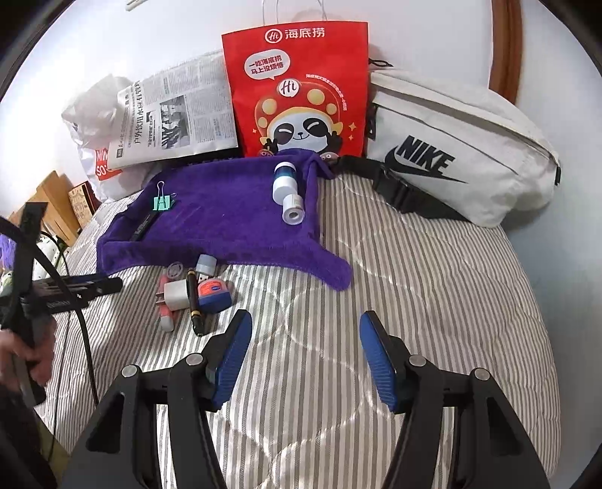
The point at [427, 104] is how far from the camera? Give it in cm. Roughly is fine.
Approximately 25 cm.
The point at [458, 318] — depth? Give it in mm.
The camera is 206 mm from the point at [458, 318].
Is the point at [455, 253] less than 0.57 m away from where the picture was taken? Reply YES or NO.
YES.
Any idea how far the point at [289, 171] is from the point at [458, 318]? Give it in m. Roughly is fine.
Best guess: 0.30 m.
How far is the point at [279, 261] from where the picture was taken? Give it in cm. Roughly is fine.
It's 26 cm away.
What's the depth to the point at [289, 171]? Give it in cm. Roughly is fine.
That's 34 cm.
